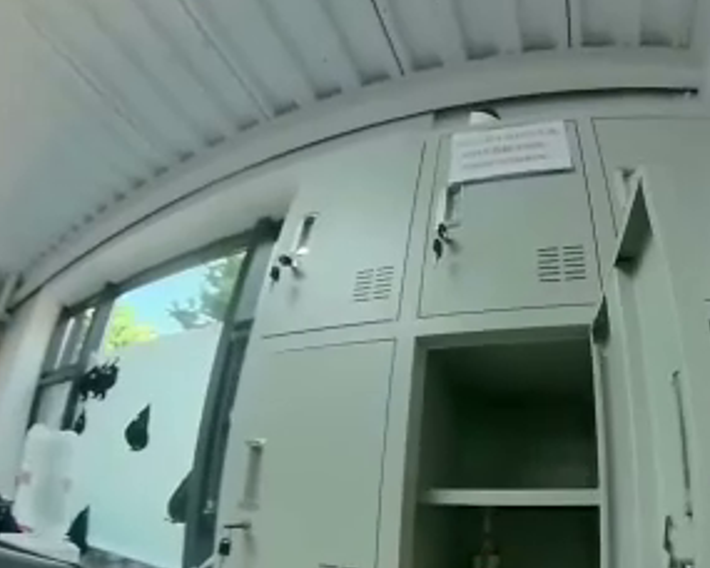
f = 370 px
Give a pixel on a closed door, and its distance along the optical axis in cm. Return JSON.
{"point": [320, 484], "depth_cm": 47.3}
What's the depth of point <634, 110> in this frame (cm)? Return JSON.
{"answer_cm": 60.9}
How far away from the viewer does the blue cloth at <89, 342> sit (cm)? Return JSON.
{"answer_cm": null}
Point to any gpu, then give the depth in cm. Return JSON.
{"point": null, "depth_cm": null}
